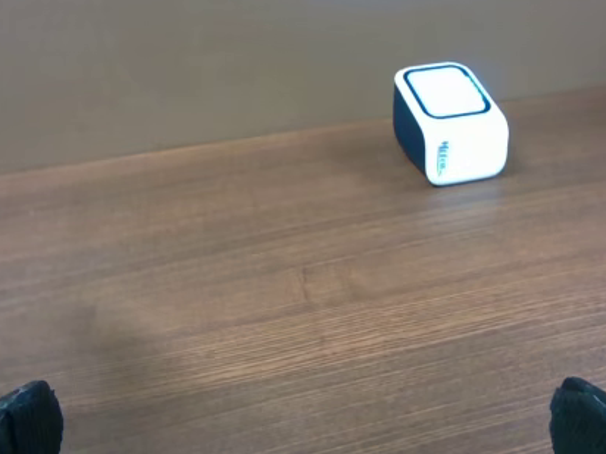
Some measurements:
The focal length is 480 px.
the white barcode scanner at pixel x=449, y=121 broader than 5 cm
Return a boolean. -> true
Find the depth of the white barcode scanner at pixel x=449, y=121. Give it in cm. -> 45.9 cm
